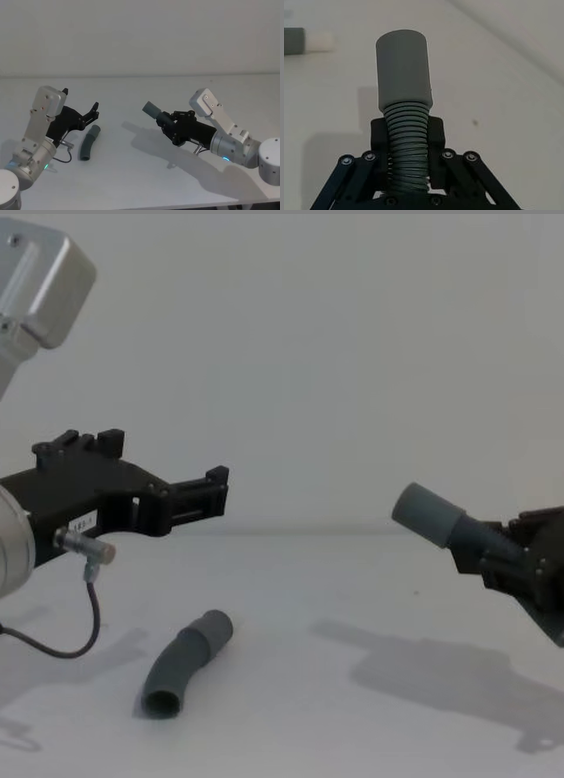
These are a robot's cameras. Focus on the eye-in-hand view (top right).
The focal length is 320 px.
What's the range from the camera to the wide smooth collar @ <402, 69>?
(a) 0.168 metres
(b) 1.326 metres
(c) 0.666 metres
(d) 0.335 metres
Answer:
a
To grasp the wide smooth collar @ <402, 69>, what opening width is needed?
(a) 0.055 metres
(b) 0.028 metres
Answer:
b
